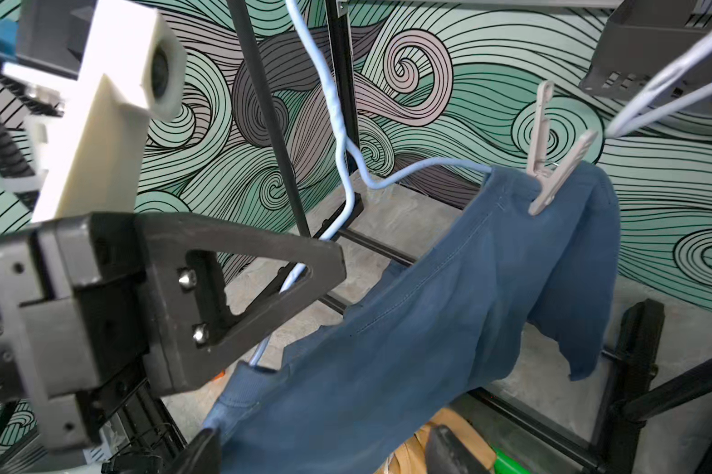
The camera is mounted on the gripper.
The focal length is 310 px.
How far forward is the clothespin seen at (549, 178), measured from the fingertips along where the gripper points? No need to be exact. 15 cm.
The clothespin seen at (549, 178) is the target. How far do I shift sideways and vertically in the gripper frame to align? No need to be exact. 16 cm to the right, 5 cm up.
